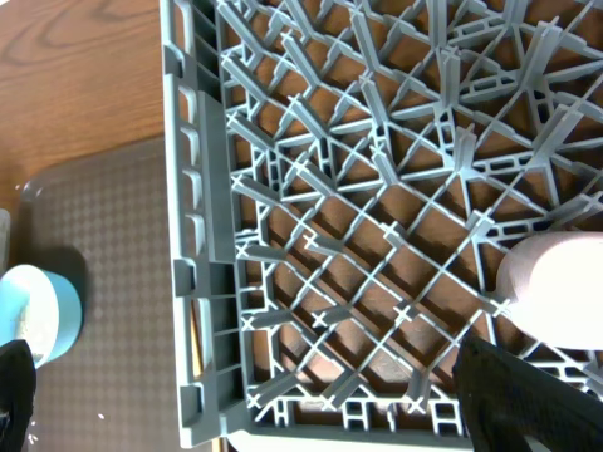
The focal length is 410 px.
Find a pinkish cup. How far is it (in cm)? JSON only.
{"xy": [586, 289], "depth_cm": 20.3}
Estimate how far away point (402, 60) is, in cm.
35.2
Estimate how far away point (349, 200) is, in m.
0.36
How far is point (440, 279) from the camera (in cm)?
31.7
